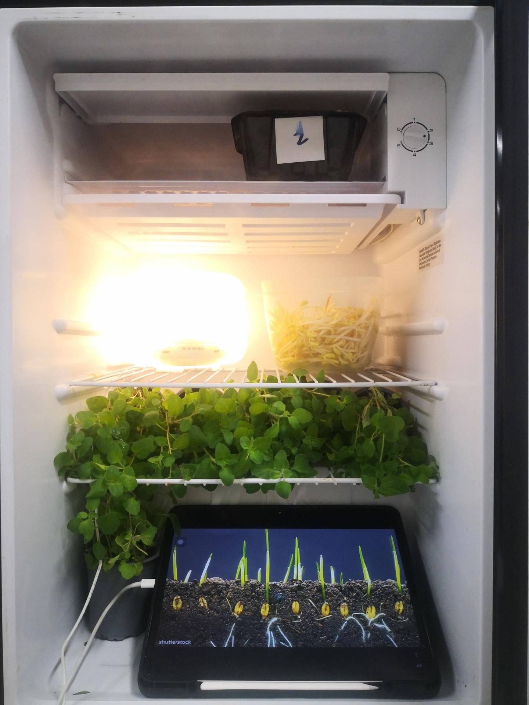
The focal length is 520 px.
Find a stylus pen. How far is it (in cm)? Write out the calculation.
Location: (286, 684)
Opposite edges: (200, 684), (379, 682)
Apparent span = √((379 - 200)² + (684 - 682)²) = 179 px
Actual span ≈ 16.3 cm
Distance from the camera = focal length × actual span / apparent span = 520 × 16.3 / 179 = 47.4 cm
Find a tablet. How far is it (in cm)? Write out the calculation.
Location: (286, 606)
Opposite edges: (153, 604), (420, 608)
Apparent span = √((420 - 153)² + (608 - 604)²) = 267 px
Actual span ≈ 26.8 cm
Distance from the camera = focal length × actual span / apparent span = 520 × 26.8 / 267 = 52.2 cm
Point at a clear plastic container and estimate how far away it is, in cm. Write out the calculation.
Location: (323, 323)
Opposite edges: (266, 324), (378, 320)
Apparent span = √((378 - 266)² + (324 - 320)²) = 112 px
Actual span ≈ 12.4 cm
Distance from the camera = focal length × actual span / apparent span = 520 × 12.4 / 112 = 57.6 cm
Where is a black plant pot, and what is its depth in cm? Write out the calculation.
Location: (125, 606)
Opposite edges: (102, 639), (157, 553)
Apparent span = √((157 - 102)² + (639 - 553)²) = 102 px
Actual span ≈ 10.6 cm
Distance from the camera = focal length × actual span / apparent span = 520 × 10.6 / 102 = 54.0 cm
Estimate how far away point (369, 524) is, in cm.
57.0
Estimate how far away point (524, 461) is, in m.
0.416
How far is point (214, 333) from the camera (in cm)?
61.9
